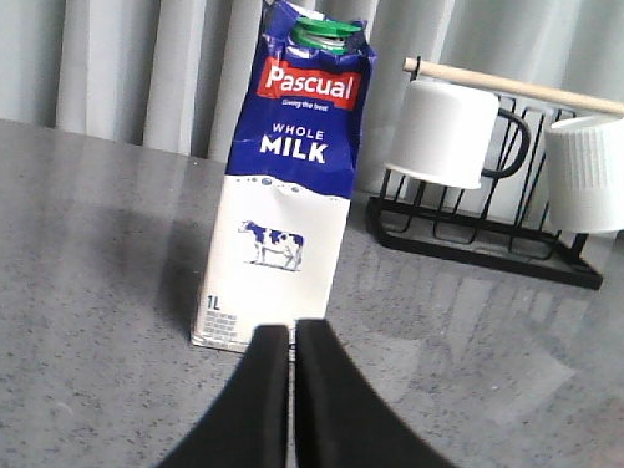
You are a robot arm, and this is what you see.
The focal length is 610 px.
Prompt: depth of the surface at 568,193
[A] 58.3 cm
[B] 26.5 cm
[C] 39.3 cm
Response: [A] 58.3 cm

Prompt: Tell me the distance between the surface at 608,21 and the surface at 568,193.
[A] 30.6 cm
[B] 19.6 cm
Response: [A] 30.6 cm

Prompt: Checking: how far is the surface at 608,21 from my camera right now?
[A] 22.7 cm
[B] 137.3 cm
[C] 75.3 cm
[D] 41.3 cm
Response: [C] 75.3 cm

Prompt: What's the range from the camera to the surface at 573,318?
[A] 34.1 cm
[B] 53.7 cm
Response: [B] 53.7 cm

